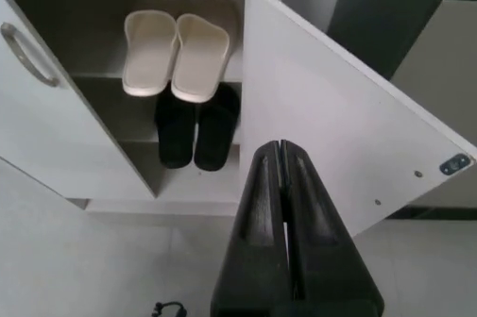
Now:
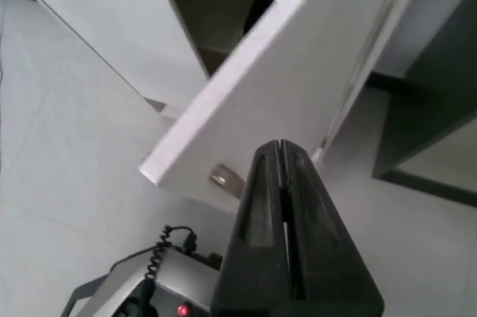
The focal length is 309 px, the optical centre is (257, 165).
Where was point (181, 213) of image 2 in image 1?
[123, 306]
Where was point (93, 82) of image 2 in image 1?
[3, 195]
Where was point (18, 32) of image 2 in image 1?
out of view
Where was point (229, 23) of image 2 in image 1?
[140, 117]
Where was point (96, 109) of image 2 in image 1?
[9, 222]
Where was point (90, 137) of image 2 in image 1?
[4, 253]
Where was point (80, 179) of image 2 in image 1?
out of view
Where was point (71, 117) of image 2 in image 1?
out of view
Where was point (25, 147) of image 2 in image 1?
out of view
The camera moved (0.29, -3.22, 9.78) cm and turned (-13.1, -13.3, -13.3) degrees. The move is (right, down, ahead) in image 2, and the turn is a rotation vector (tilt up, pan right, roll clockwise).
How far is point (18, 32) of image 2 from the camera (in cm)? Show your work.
Match in image 1: out of view, so can't triangulate
Depth ≈ 123.2 cm
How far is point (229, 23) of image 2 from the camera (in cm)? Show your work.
Match in image 1: (140, 117)
Lens distortion: small
Without the rotation = (140, 117) rotated by (13.1, 13.3, 13.3) degrees = (233, 27)
Disparity in x = 233 - 229 = 4 px, too small to triangulate
Depth ≈ 69.9 cm
